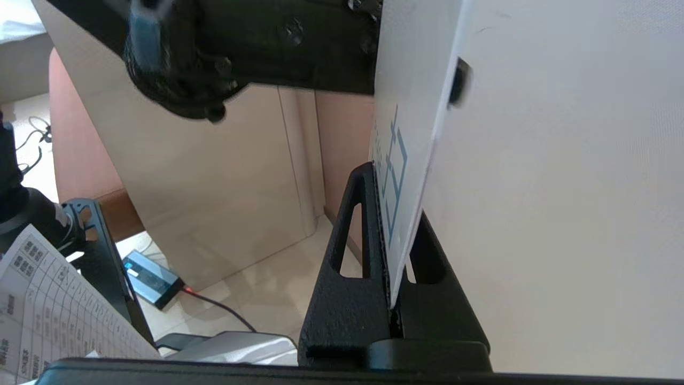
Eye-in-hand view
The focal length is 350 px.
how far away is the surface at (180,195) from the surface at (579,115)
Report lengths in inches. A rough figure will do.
~31 inches
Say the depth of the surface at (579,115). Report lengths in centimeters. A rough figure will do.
~30 centimeters
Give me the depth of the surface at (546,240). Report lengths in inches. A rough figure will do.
~15 inches
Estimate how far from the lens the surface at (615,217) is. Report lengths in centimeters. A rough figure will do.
~30 centimeters
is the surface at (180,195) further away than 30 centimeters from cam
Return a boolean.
true
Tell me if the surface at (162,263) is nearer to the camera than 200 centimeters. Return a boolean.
true
